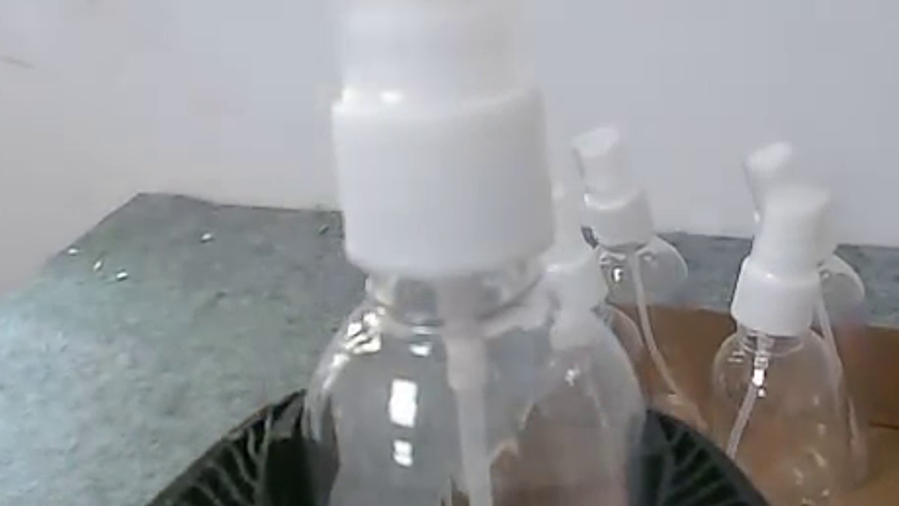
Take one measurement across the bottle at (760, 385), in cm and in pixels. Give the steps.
Actual span ~ 4.4 cm
Opposite edges: (713, 386), (834, 384)
Span in pixels = sqrt((834 - 713)**2 + (386 - 384)**2) = 121 px
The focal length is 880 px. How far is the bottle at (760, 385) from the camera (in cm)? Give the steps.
Distance = focal length * actual span / span in pixels = 880 * 4.4 / 121 = 32.0 cm
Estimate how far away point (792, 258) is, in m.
0.297
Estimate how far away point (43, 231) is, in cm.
103.2
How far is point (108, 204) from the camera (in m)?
0.936
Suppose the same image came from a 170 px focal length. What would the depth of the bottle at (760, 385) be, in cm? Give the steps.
Distance = focal length * actual span / span in pixels = 170 * 4.4 / 121 = 6.2 cm
